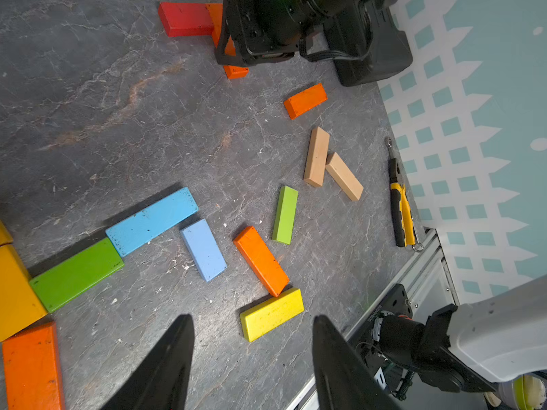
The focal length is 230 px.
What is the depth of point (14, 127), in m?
0.196
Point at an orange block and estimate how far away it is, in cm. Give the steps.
Position in the image: (252, 246)
Endpoints: (241, 231), (281, 290)
Apparent size = √((281 − 241)² + (290 − 231)²) = 71 px
True size ≈ 9.2 cm
Distance = focal length × true size / apparent size = 230 × 9.2 / 71 = 29.8 cm
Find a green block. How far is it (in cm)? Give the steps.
Position in the image: (65, 281)
Endpoints: (68, 259), (86, 290)
Apparent size = √((86 − 68)² + (290 − 259)²) = 36 px
True size ≈ 2.9 cm
Distance = focal length × true size / apparent size = 230 × 2.9 / 36 = 18.5 cm
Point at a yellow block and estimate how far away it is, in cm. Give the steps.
Position in the image: (263, 318)
Endpoints: (266, 301), (278, 325)
Apparent size = √((278 − 266)² + (325 − 301)²) = 27 px
True size ≈ 3.4 cm
Distance = focal length × true size / apparent size = 230 × 3.4 / 27 = 29.0 cm
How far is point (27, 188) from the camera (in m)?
0.195
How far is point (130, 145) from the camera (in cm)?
24.1
